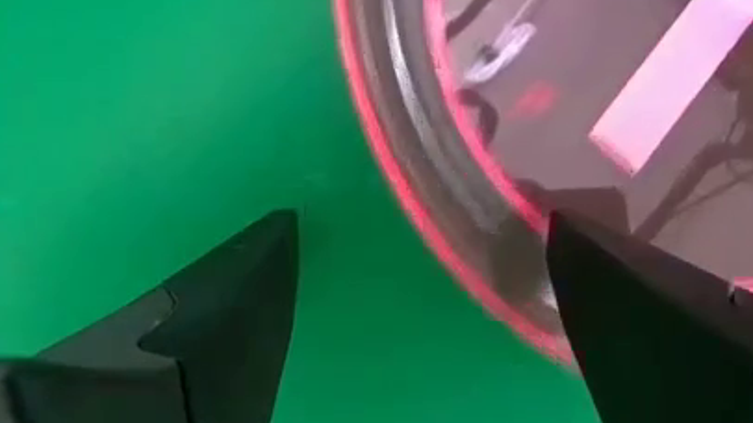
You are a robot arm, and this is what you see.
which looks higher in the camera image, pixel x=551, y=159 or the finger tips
Pixel x=551, y=159.
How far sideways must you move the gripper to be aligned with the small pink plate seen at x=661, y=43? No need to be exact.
5 cm right.
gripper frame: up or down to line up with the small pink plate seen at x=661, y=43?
Up.
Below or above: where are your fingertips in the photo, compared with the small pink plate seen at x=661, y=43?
Below.
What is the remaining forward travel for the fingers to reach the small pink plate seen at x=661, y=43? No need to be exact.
2 cm.
